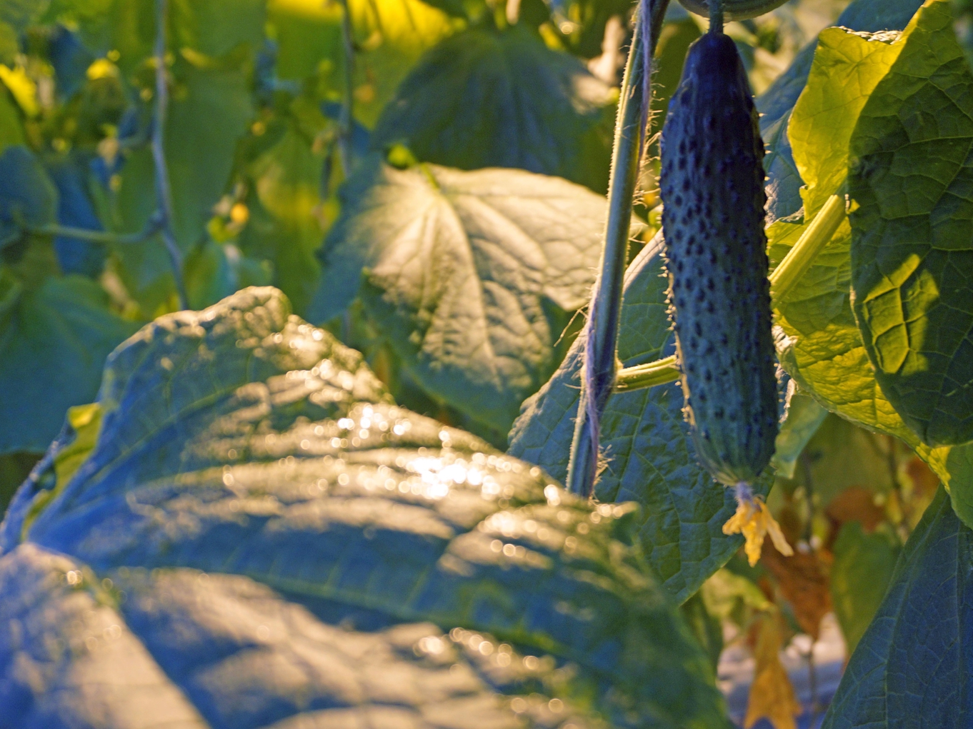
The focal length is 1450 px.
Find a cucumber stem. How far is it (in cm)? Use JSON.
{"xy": [617, 243], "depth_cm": 39.3}
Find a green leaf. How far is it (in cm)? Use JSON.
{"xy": [829, 277], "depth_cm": 45.4}
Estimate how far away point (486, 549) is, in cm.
31.8
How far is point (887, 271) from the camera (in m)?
0.406
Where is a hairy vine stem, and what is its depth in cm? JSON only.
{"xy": [778, 290], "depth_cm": 43.3}
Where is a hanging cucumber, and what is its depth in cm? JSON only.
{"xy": [720, 275], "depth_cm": 35.0}
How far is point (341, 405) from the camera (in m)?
0.357
